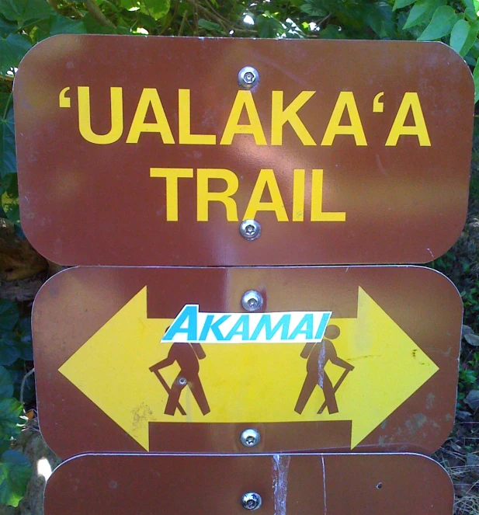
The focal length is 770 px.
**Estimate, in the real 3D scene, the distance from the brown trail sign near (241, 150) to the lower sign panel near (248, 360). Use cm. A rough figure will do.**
15

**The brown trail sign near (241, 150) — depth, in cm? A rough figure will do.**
52

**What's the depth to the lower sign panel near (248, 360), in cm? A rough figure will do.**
55

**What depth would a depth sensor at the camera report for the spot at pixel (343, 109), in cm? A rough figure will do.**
52

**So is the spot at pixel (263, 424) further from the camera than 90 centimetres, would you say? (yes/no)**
no

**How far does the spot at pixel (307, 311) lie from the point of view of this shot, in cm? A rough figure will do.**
54

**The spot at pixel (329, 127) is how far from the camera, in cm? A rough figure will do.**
52

